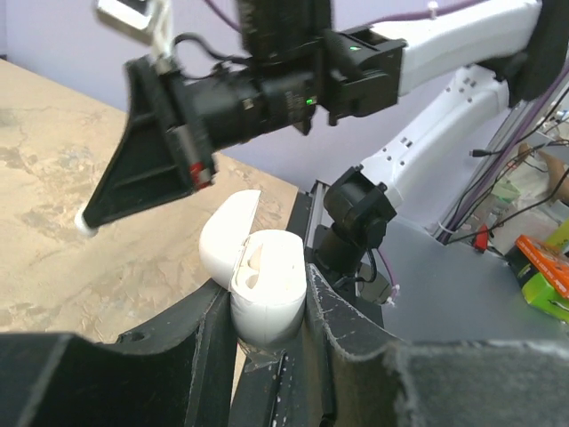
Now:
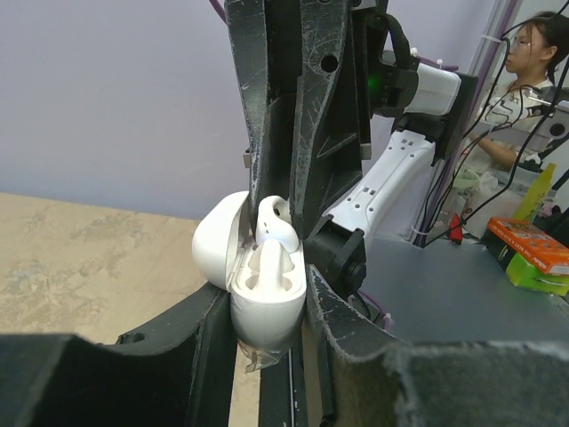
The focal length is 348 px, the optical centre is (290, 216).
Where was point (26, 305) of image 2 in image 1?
[71, 179]
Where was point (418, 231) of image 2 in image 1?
[444, 228]
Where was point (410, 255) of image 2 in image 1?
[430, 248]
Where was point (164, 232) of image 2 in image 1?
hidden
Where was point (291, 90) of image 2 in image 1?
moved
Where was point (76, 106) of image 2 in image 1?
hidden
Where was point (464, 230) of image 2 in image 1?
[490, 243]
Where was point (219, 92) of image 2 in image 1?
hidden
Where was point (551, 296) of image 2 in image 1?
[563, 323]
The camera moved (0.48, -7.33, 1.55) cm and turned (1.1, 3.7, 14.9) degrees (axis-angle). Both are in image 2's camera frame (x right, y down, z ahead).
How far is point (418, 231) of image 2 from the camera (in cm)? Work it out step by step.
Same point in image 1: (444, 228)
Lens distortion: small
Without the rotation = (444, 228) rotated by (-1.1, -3.7, -14.9) degrees = (417, 198)
Shift in y = 198 - 231 = -33 px
Pixels from centre = 198 - 216 = -18 px
Depth = (focal length * move down - pixels from centre * move ahead) / shift = (348 * (-7.33) - (-18) * 1.55) / (-33) = (-2550.84 - (-27.9)) / (-33) = -2522.94 / (-33) = 76.5 cm
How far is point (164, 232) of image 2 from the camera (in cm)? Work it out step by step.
Same point in image 1: hidden, so can't triangulate
Depth ≈ 64.1 cm
